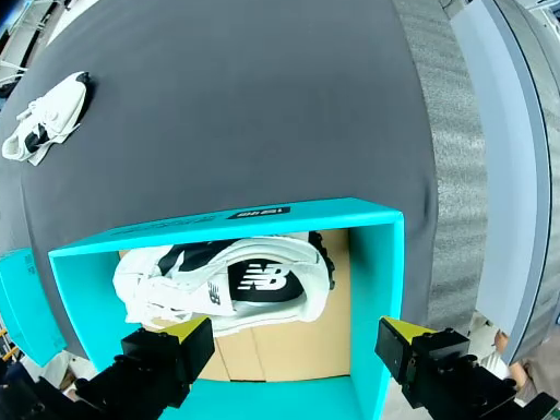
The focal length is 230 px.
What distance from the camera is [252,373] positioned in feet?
1.016

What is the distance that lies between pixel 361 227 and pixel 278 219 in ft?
0.361

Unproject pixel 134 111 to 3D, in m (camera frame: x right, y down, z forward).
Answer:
(-0.225, -0.157, 0.282)

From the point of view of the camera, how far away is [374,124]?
0.268 meters

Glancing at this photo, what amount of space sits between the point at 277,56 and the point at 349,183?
201 mm

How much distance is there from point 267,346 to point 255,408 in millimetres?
111

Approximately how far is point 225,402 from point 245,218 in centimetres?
31.5

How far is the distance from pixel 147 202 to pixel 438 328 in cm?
51.7

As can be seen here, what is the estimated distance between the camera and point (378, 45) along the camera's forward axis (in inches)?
9.97

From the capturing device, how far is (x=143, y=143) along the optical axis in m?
0.286

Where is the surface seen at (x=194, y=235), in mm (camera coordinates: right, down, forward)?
(-59, 16, 151)

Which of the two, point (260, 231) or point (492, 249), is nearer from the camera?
point (260, 231)

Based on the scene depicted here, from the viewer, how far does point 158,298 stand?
0.672 ft

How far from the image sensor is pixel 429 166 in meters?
0.268

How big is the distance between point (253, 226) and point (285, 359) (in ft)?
0.882

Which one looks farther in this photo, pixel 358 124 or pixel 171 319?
pixel 358 124

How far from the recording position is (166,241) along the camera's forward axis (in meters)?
0.153

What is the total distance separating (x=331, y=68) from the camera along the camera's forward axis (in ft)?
0.862

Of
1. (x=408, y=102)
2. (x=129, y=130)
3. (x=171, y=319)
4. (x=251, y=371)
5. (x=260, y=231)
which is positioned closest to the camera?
(x=260, y=231)

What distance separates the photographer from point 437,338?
0.062 metres

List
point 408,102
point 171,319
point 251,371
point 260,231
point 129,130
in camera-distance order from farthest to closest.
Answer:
1. point 251,371
2. point 129,130
3. point 408,102
4. point 171,319
5. point 260,231

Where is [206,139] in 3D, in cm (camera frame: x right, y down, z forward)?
(-9.6, -9.4, 28.2)

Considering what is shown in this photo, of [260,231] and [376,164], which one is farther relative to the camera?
[376,164]
